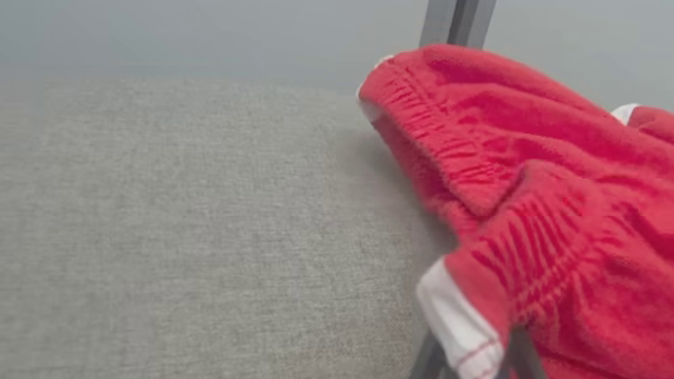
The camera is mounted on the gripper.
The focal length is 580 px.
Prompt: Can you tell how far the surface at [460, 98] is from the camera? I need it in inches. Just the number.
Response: 8.7

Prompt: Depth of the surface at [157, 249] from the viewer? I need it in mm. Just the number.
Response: 182

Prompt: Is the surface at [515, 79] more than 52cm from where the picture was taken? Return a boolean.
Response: False

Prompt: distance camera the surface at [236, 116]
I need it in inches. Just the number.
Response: 10.3

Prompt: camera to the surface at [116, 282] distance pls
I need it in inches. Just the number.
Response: 6.6

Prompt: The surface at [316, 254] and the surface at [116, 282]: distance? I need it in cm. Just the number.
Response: 5.4

